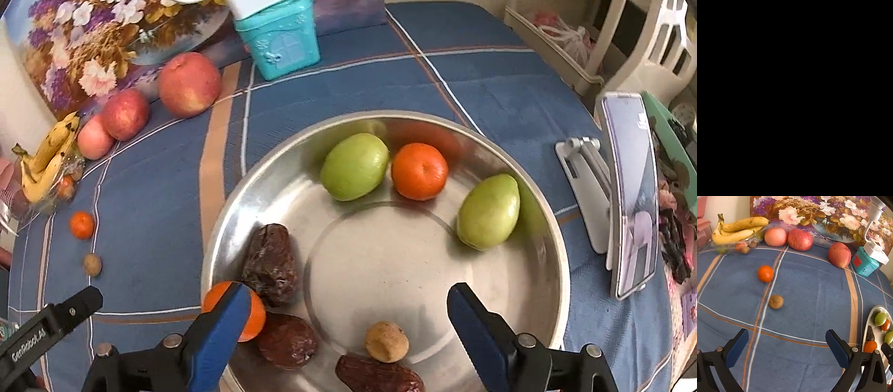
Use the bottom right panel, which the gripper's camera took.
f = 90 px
Not the length, the width: how wide is the small brown longan located at column 776, row 301? Answer in a sentence.
To fit around the small brown longan located at column 776, row 301, the fingers should spread 1.0 in.

How far does the small brown longan located at column 776, row 301 lie from the point of view of this shot? Answer in a sentence.
From where the picture was taken, the small brown longan located at column 776, row 301 is about 6.4 in away.

Estimate how far from the lens the orange tangerine located at column 765, row 273 is. Answer in a sentence.
The orange tangerine located at column 765, row 273 lies at roughly 7.0 in from the camera.

Please estimate how far the orange tangerine located at column 765, row 273 lies from the small brown longan located at column 776, row 301. Answer in a sentence.
Measured in 3D, the distance from the orange tangerine located at column 765, row 273 to the small brown longan located at column 776, row 301 is 2.5 in.

